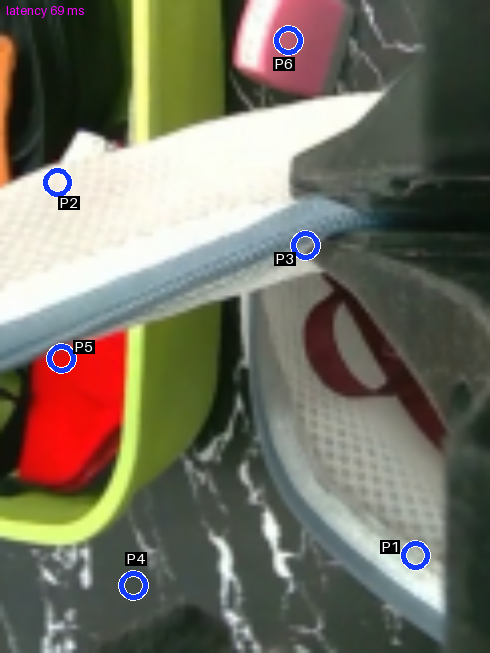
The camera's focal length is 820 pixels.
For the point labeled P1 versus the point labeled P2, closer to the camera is the point labeled P2.
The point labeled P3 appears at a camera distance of 12.2 centimetres.
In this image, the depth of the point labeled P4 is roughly 45.8 centimetres.
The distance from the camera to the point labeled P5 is 43.2 centimetres.
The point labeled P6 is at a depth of 31.6 centimetres.
